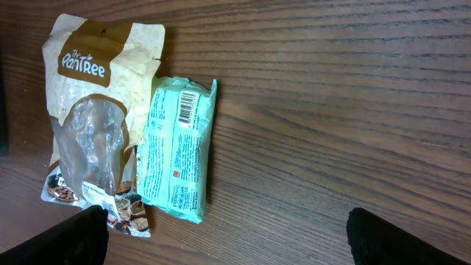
### How far does the brown snack pouch at (96,117) sit to either side of the jaws?
(a) right 0.128 m (b) left 0.128 m
b

### How far ahead of the fingertips, along the gripper's axis, is the brown snack pouch at (96,117)?
(a) 0.292 m (b) 0.134 m
b

